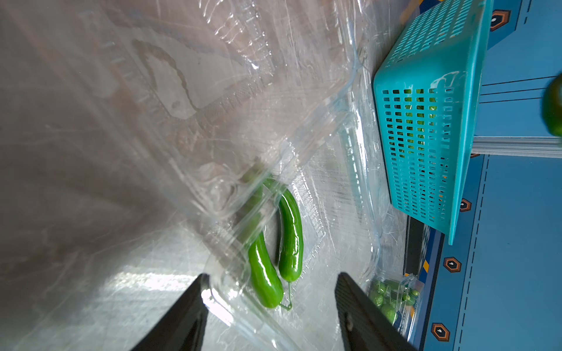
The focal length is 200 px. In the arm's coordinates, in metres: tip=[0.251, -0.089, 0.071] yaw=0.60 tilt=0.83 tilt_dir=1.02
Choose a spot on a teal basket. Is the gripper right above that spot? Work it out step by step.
Teal basket: at (426, 83)
Where the gripper would land: (216, 240)
Error right in the picture ~ 0.232 m
Error up in the picture ~ 0.123 m
Picture right, in the arm's axes = (cos(yaw), sin(yaw)) = (cos(0.60), sin(0.60)) = (0.825, 0.565)
Picture up, in the arm's axes = (-sin(yaw), cos(yaw)) = (-0.565, 0.825)
Move = error right * picture right + error up * picture up = 0.232 * (0.825, 0.565) + 0.123 * (-0.565, 0.825) = (0.122, 0.233) m
Target = tip + move = (0.251, -0.089) + (0.122, 0.233) = (0.373, 0.144) m
Length of the move = sqrt(0.122**2 + 0.233**2) = 0.263 m
Lined up (within 0.02 m)? 0.263 >= 0.02, so no
